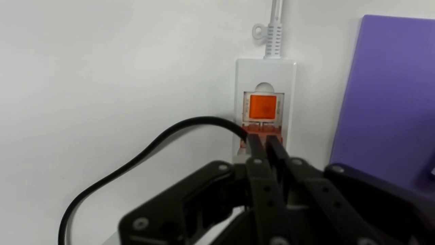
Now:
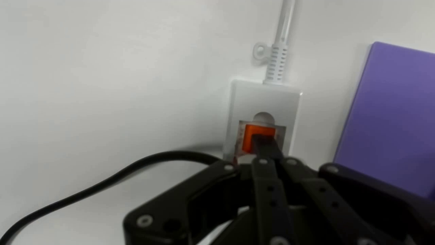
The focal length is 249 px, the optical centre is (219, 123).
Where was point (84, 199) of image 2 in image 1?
[126, 176]
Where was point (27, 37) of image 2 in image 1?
[71, 46]
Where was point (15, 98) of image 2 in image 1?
[66, 96]
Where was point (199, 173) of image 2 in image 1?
on the gripper
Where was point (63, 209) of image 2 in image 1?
[111, 184]
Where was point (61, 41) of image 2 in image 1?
[97, 46]
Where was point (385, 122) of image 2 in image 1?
[383, 87]
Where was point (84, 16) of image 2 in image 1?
[113, 24]
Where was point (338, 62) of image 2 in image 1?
[332, 36]
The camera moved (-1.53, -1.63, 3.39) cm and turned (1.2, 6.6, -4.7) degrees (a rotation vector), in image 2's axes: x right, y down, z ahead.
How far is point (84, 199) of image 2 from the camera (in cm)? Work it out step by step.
Same point in image 1: (126, 176)
Lens distortion: small
Without the rotation = (126, 176) rotated by (-1.2, -6.6, 4.7) degrees = (87, 175)
Parallax in y = 175 − 199 = -24 px
Pixels from centre = 175 − 123 = 52 px
Depth = (focal length × move down − pixels from centre × move ahead) / parallax = (249 × (-1.63) − 52 × 3.39) / (-24) = (-405.87 − 176.28) / (-24) = -582.15 / (-24) = 24.3 cm
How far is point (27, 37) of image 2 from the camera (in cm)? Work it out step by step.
Same point in image 1: (71, 46)
Lens distortion: small
Without the rotation = (71, 46) rotated by (-1.2, -6.6, 4.7) degrees = (38, 32)
Parallax in x = 38 − 27 = 11 px
Pixels from centre = 38 − 219 = -181 px
Depth = (focal length × move right − pixels from centre × move ahead) / parallax = (249 × (-1.53) − (-181) × 3.39) / 11 = (-380.97 − (-613.59)) / 11 = 232.62 / 11 = 21.1 cm
